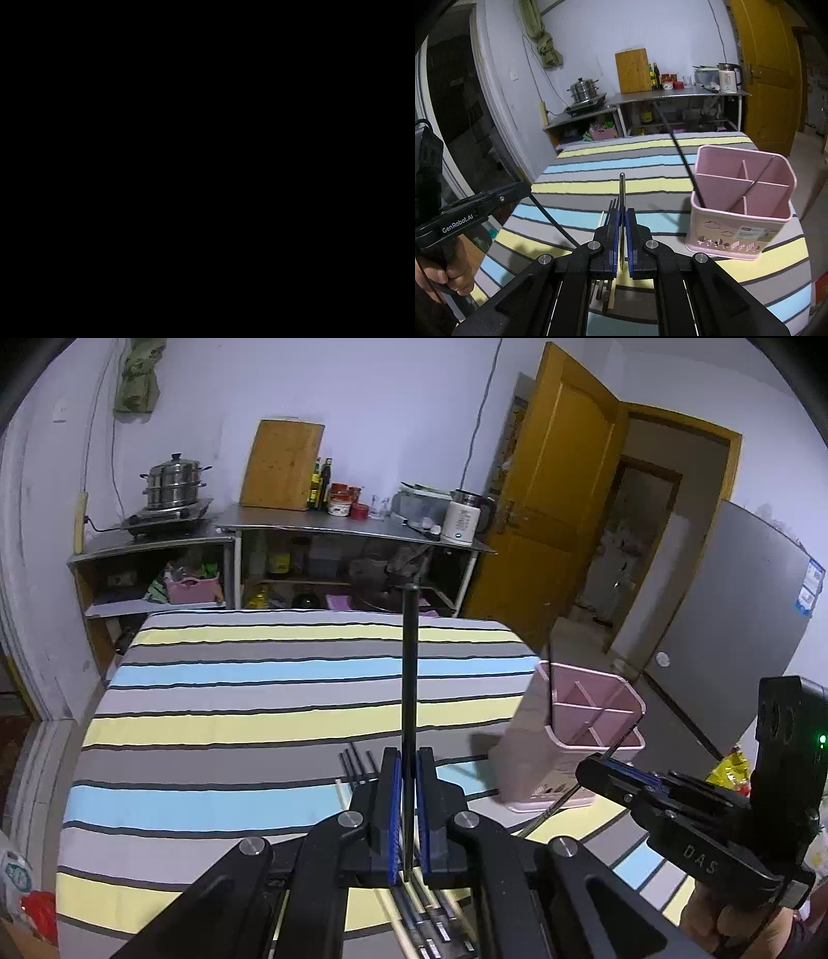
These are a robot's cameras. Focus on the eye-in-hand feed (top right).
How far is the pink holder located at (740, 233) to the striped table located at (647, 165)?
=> ~0.313 metres
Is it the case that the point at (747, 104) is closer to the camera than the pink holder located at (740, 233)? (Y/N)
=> N
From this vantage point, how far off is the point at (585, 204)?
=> I'd estimate 0.375 metres.
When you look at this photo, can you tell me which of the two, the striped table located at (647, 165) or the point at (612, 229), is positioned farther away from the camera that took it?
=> The striped table located at (647, 165) is the more distant one.
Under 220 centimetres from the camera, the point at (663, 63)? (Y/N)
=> Y
